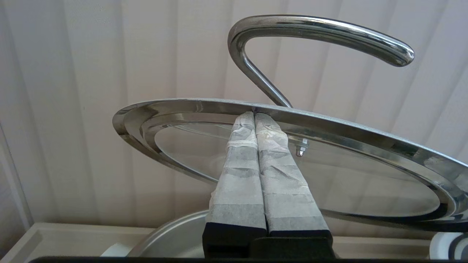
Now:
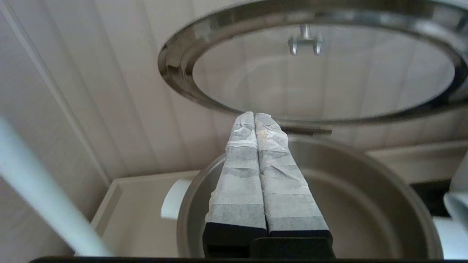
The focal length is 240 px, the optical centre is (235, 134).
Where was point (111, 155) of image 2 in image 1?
[42, 194]
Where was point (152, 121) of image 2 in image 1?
[103, 165]
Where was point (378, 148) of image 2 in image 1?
[340, 236]
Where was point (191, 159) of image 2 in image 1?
[139, 214]
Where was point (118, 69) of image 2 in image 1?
[78, 103]
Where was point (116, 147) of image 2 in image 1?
[51, 186]
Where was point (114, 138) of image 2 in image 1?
[52, 175]
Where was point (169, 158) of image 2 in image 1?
[113, 209]
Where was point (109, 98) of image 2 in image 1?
[58, 130]
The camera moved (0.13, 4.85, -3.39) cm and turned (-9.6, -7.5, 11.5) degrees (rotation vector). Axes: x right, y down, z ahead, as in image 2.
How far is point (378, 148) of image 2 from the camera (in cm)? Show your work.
Match in image 1: (340, 236)
Lens distortion: small
Corrected for the turn = (340, 236) rotated by (9.6, 7.5, -11.5) degrees = (389, 171)
Parallax in y = 171 - 148 = 23 px
Pixels from centre = 171 - 134 = 37 px
Depth = (focal length * move down - pixels from centre * move ahead) / parallax = (240 * 4.85 - 37 * (-3.39)) / 23 = (1164 - (-125.43)) / 23 = 1289.43 / 23 = 56.1 cm
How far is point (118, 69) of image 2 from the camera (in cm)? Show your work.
Match in image 1: (78, 103)
Lens distortion: small
Corrected for the turn = (78, 103) rotated by (9.6, 7.5, -11.5) degrees = (110, 93)
Parallax in y = 93 - 69 = 24 px
Pixels from centre = 93 - 134 = -41 px
Depth = (focal length * move down - pixels from centre * move ahead) / parallax = (240 * 4.85 - (-41) * (-3.39)) / 24 = (1164 - 138.99) / 24 = 1025.01 / 24 = 42.7 cm
